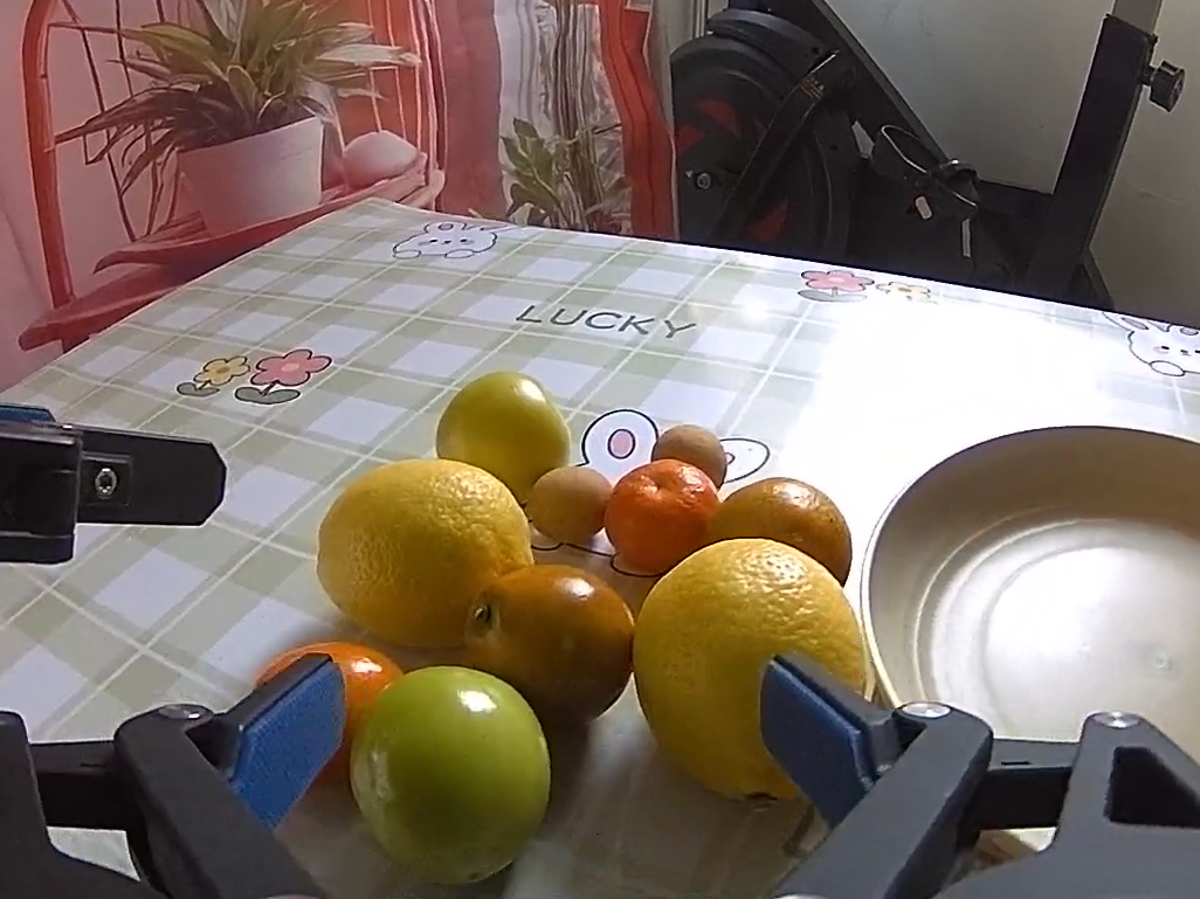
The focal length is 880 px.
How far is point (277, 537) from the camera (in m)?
0.317
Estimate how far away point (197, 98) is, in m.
0.683
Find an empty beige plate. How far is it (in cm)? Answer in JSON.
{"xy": [1150, 629], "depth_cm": 22.1}
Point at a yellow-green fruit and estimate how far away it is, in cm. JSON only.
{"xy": [503, 421], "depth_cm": 29.9}
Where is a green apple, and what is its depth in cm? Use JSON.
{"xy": [450, 772], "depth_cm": 17.7}
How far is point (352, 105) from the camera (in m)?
0.777
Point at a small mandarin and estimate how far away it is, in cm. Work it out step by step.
Pixel: (661, 514)
Opposite edges: (612, 547), (711, 477)
Apparent size = √((711 − 612)² + (547 − 477)²) = 121 px
Actual size ≈ 3.9 cm
Distance from the camera = focal length × actual size ÷ apparent size = 880 × 3.9 ÷ 121 = 28.4 cm
